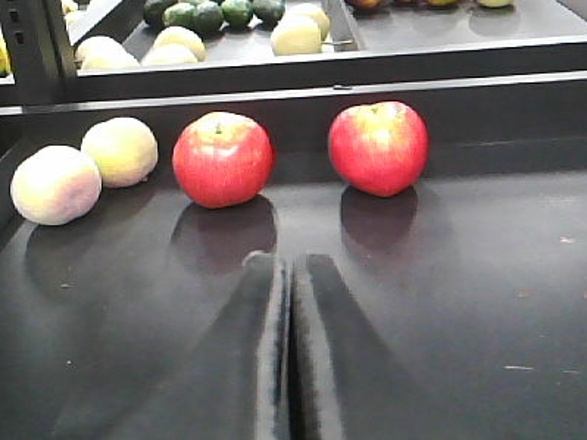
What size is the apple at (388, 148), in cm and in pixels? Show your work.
True size ≈ 9.6 cm
Endpoints: (328, 148), (427, 148)
Apparent size = 427 − 328 = 99 px
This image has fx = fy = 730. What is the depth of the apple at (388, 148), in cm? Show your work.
Distance from the camera = focal length × true size ÷ apparent size = 730 × 9.6 ÷ 99 = 70.8 cm
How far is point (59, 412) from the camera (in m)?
0.49
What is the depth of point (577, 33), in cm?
115.7
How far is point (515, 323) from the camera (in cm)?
53.4
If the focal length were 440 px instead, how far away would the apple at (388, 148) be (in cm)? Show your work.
Distance from the camera = focal length × true size ÷ apparent size = 440 × 9.6 ÷ 99 = 42.7 cm
